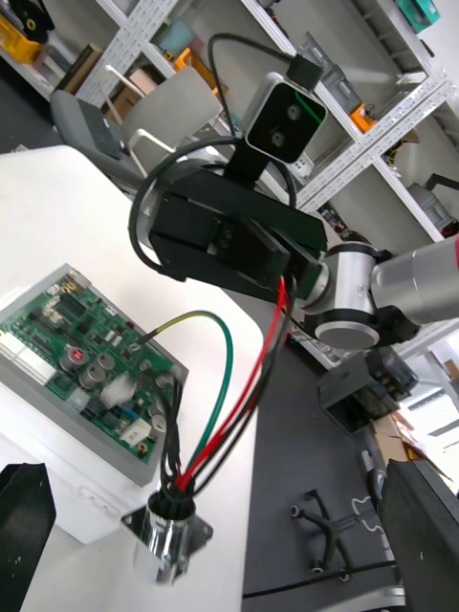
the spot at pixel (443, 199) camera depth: 2.50 m
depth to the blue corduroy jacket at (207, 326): no blue corduroy jacket in this image
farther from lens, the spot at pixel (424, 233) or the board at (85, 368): the spot at pixel (424, 233)
